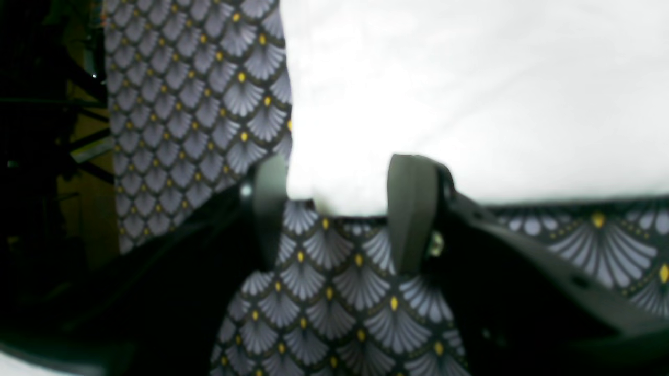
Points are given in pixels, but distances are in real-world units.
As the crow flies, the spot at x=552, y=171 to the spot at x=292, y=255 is 14 centimeters.
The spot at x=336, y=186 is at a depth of 15 centimeters.
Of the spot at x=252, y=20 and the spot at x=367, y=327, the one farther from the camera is the spot at x=252, y=20.
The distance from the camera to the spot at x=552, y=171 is 11 centimeters.
